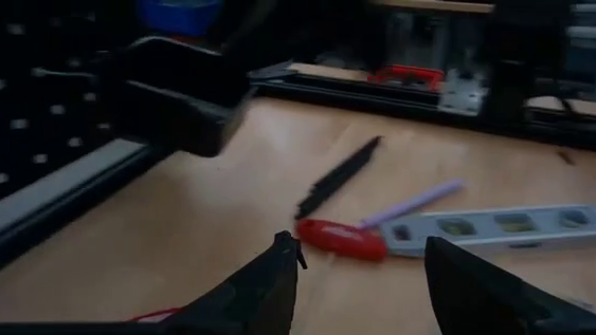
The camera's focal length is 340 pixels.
Prompt: If the matt grey metal spirit level at 569,226 were slid sideways to the nearer side edge of the photo, which edge would it reach, left or right?
Response: right

Prompt: Pushing the matt grey metal spirit level at 569,226 from its right side in the image, would it travel toward the edge or the middle of the photo?
Response: the middle

